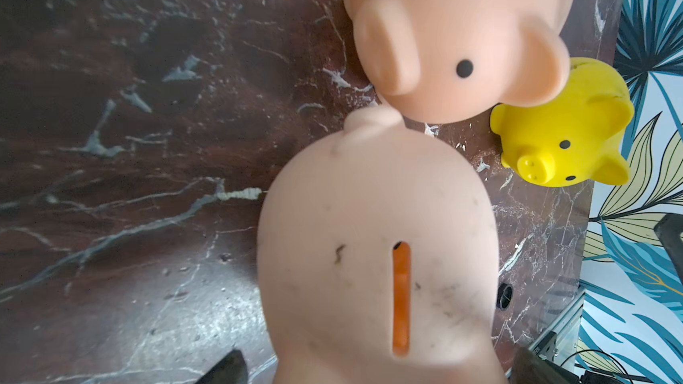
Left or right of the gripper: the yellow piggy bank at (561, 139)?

Right.

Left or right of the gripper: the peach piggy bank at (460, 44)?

Right.

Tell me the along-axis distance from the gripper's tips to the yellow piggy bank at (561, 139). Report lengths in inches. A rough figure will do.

6 in.

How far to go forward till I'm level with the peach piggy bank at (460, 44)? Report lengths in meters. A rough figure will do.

0.06 m.

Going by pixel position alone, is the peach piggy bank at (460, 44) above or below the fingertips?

Above.

